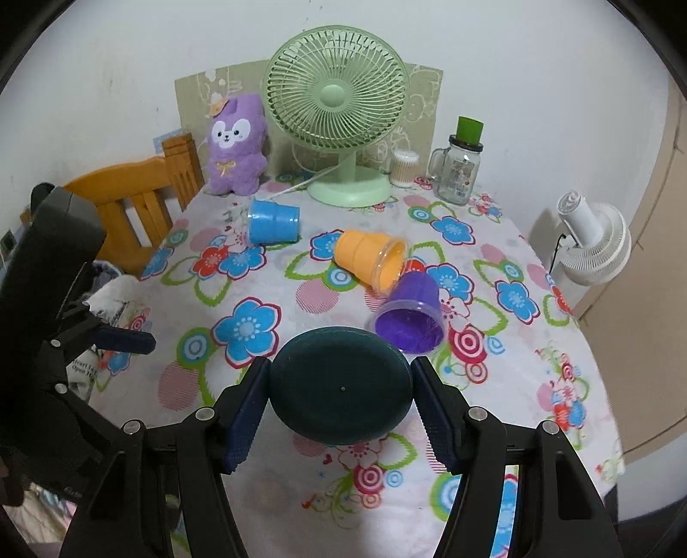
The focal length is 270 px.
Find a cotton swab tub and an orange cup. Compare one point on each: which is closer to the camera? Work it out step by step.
Cotton swab tub: at (405, 166), depth: about 50.8 cm
Orange cup: at (372, 257), depth: about 29.6 cm
Depths: 29.6 < 50.8
Answer: orange cup
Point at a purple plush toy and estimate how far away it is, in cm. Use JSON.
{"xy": [236, 145], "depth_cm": 43.7}
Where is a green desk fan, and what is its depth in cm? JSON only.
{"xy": [338, 107], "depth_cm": 30.4}
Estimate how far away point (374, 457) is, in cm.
20.5
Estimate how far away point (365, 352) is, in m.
0.108
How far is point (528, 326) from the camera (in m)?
0.301
